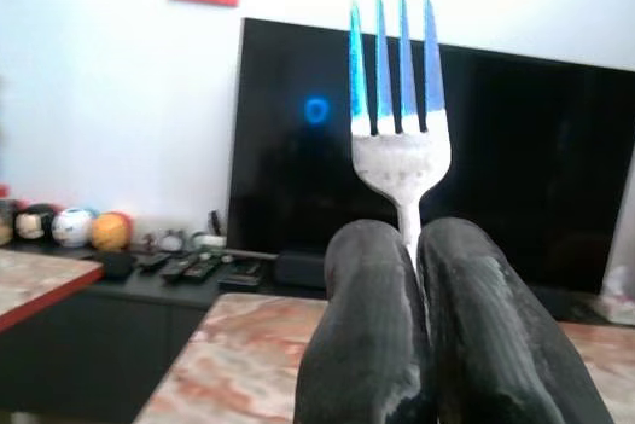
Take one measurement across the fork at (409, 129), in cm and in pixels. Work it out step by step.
Physical span ~ 2.4 cm
Endpoints: (351, 136), (447, 126)
Span in pixels = sqrt((447 - 351)**2 + (136 - 126)**2) = 97 px
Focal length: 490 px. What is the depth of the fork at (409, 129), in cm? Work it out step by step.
Distance = focal length * physical span / span in pixels = 490 * 2.4 / 97 = 12.1 cm
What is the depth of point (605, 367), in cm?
60.0
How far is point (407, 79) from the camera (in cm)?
12.9
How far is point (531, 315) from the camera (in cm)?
6.6
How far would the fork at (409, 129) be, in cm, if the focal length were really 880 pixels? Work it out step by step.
Distance = focal length * physical span / span in pixels = 880 * 2.4 / 97 = 21.8 cm
